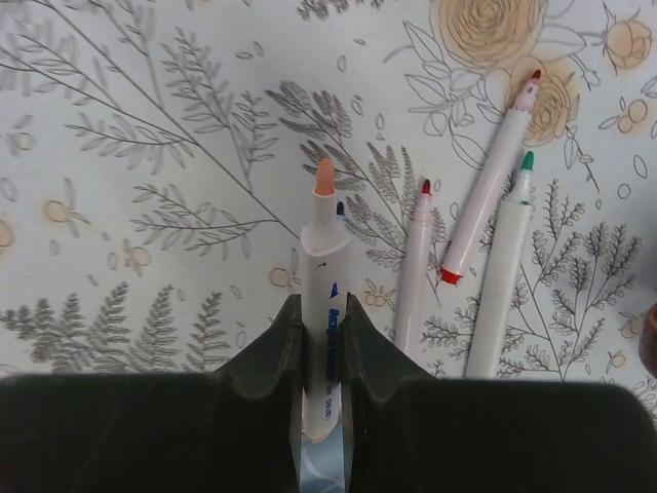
Which has more distance from the camera: the white pen near [326, 257] or the surface at [501, 63]?
Answer: surface at [501, 63]
Which has more distance from the camera: the surface at [154, 52] or the surface at [498, 274]?
Answer: surface at [498, 274]
Which has more distance from the camera: the surface at [626, 45] or the surface at [111, 427]?
Answer: surface at [626, 45]
The surface at [626, 45] from the white pen near [326, 257], distance in mm? Digits only.
Answer: 148
distance camera the surface at [107, 254]
Answer in mm. Digits only.
Answer: 157
